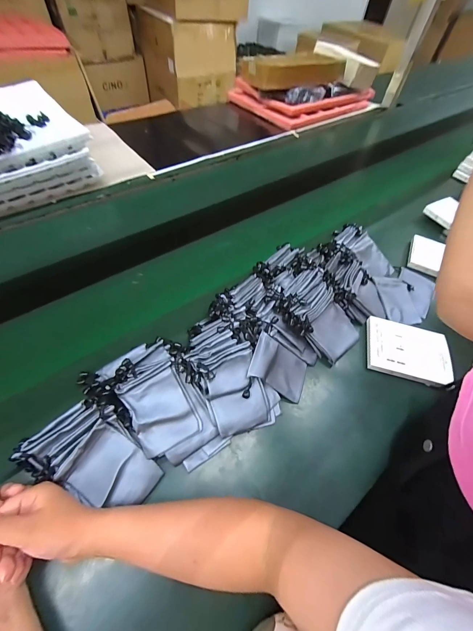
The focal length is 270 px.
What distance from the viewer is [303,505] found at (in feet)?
1.175

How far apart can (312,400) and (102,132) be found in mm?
991

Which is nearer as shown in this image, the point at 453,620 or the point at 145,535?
the point at 453,620

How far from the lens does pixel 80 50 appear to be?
191.7 cm

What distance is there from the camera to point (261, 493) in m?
0.364

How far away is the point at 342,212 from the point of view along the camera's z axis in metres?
0.742

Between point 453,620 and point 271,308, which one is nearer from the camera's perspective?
point 453,620

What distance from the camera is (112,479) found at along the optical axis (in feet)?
1.070

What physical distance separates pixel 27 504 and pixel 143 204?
68.6 centimetres

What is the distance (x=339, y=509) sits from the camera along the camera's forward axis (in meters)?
0.353

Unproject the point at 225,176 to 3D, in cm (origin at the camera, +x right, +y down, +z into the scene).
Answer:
(-3.5, -43.7, 83.7)

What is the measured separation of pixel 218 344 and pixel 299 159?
0.935 metres

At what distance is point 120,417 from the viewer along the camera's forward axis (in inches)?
13.87

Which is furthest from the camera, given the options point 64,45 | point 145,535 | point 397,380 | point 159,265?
point 64,45

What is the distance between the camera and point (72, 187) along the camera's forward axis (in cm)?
66.1

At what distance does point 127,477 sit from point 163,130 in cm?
168.8

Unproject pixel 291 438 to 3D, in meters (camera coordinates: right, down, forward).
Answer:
(0.082, 0.184, 0.399)

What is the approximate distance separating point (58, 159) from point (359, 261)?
0.718 m

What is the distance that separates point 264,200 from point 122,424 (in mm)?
680

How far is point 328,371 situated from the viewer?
1.533ft

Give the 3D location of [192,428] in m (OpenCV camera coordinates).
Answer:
(-0.061, 0.155, 0.367)

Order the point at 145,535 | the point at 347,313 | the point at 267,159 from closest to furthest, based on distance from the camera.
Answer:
the point at 145,535, the point at 347,313, the point at 267,159
